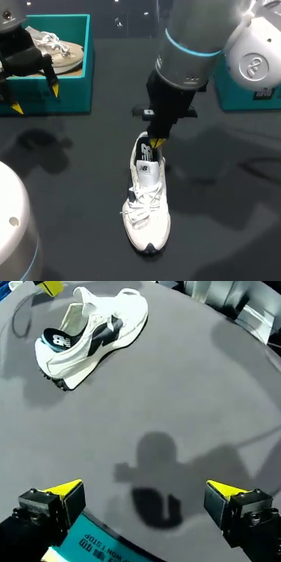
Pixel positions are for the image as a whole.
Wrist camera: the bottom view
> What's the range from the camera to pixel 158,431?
Around 30.5 centimeters.
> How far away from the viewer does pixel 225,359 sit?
33.9 centimeters or so.
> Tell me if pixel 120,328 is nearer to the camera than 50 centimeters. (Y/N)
Y
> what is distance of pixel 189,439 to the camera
Close to 29.9 centimeters.
